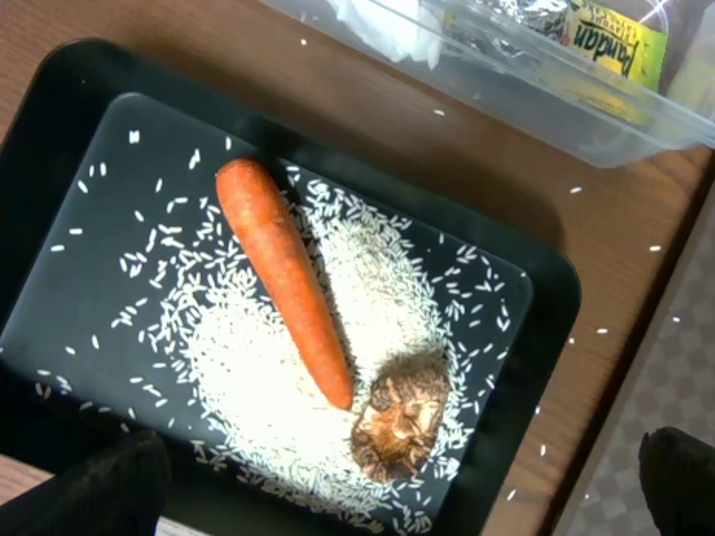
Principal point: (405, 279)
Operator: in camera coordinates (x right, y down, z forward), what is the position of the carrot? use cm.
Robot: -7.4, -3.8, 23.8
